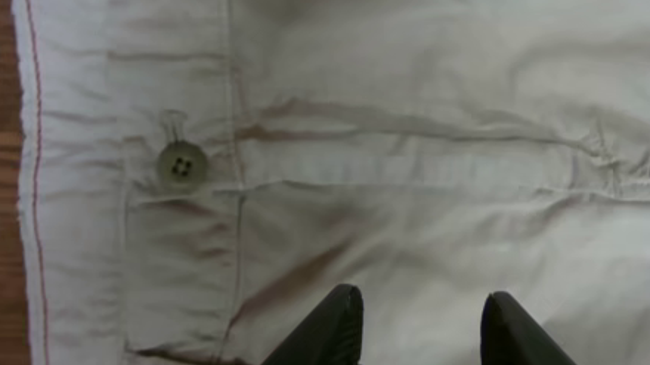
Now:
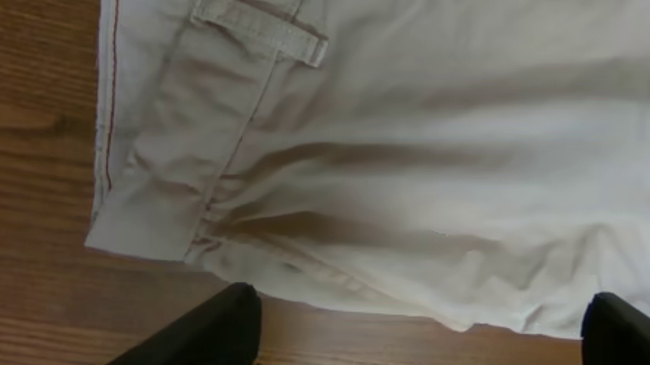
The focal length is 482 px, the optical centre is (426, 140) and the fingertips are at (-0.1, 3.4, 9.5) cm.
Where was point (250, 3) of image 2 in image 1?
[173, 357]
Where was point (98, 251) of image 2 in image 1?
out of view
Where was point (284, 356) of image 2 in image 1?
out of view
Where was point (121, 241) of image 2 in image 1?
out of view
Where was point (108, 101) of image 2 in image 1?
out of view
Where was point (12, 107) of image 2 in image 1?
out of view
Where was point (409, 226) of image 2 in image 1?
out of view
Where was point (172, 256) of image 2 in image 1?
out of view
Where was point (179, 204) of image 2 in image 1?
out of view
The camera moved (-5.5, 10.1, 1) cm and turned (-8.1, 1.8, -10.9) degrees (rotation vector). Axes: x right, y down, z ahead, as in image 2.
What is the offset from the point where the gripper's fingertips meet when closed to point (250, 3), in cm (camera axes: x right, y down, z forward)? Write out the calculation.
Match in image 1: (173, 357)
Lens distortion: small
With the camera's turn undone = (173, 357) rotated by (8.1, -1.8, 10.9) degrees = (136, 232)
Shift in y = 232 − 3 = 229 px
Pixels from centre = 232 − 140 = 92 px
Depth = (focal length × move down − pixels from centre × move ahead) ÷ shift = (482 × 10.1 − 92 × 1) ÷ 229 = (4868.2 − 92) ÷ 229 = 4776.2 ÷ 229 = 20.9 cm
Right of the camera = (x − centre x) × depth ÷ focal length = (250 − 426) × 20.9 ÷ 482 = -7.6 cm
Down from the camera = (y − centre y) × depth ÷ focal length = (3 − 140) × 20.9 ÷ 482 = -5.9 cm
Offset = (right, down, depth) − fingertips = (-7.6, -5.9, 20.9) − (-0.1, 3.4, 9.5) = (-7.5, -9.3, 11.4) cm
Would closing now pinch that exact spot? no
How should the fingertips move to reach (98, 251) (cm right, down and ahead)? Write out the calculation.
Match in image 1: out of view, so can't triangulate
Depth by eye ≈ 24.0 cm
Right of the camera ≈ -16.6 cm
Down from the camera ≈ 5.6 cm
Offset = (right, down, depth) − fingertips = (-16.6, 5.6, 24.0) − (-0.1, 3.4, 9.5) = (-16.5, 2.2, 14.5) cm
Would closing now pinch that exact spot? no
